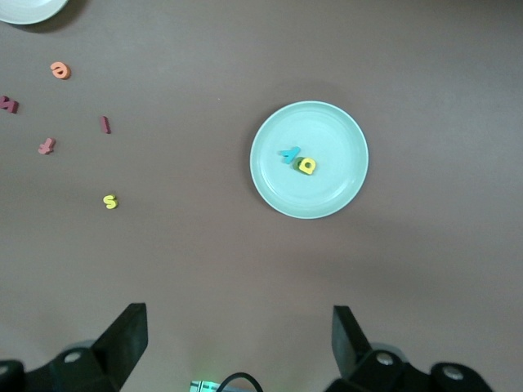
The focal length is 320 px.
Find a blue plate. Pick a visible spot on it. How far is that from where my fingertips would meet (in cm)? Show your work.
Where the fingertips would meet: at (242, 312), depth: about 16.4 cm
Blue plate: at (316, 126), depth: about 53.7 cm
Forward = object depth - fingertip depth = 53.7 - 16.4 = 37.3 cm
Right of the fingertips: about 10.1 cm
Down from the fingertips: about -17.9 cm
Total distance = sqrt(forward^2 + right^2 + down^2) = sqrt(37.3^2 + 10.1^2 + (-17.9)^2) = 42.6 cm
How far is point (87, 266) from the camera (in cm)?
61.2
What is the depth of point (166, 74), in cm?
52.6
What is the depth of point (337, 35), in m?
0.508
